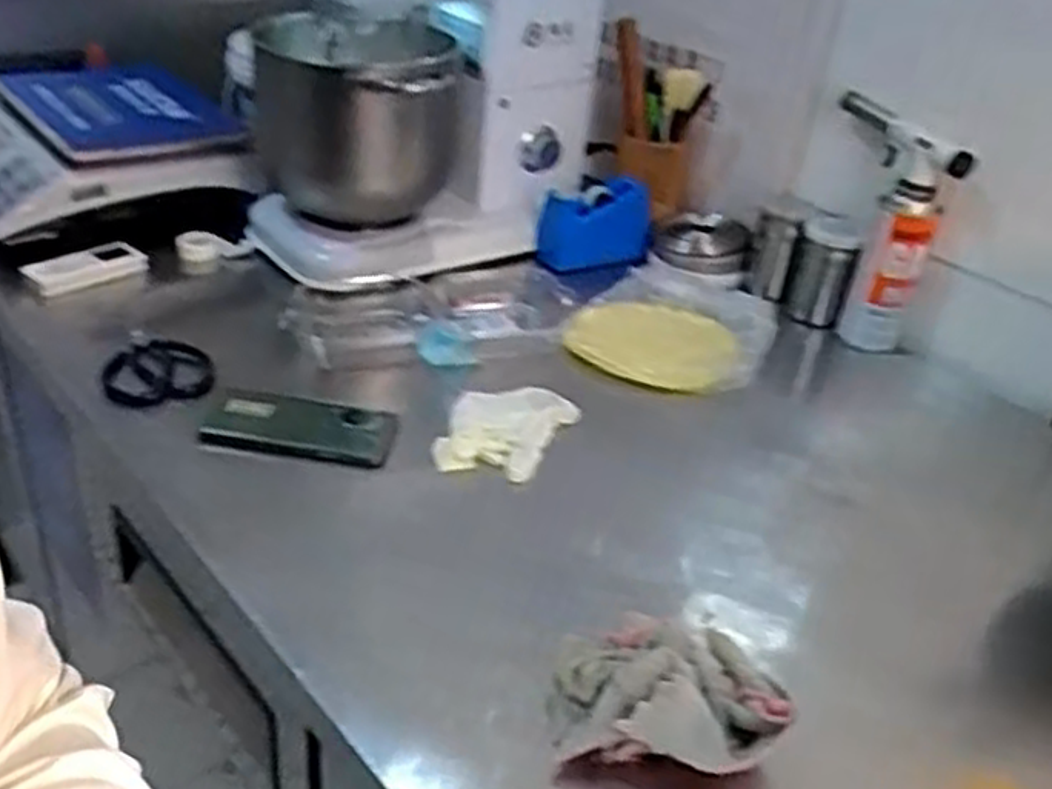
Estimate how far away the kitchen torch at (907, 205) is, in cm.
110.0
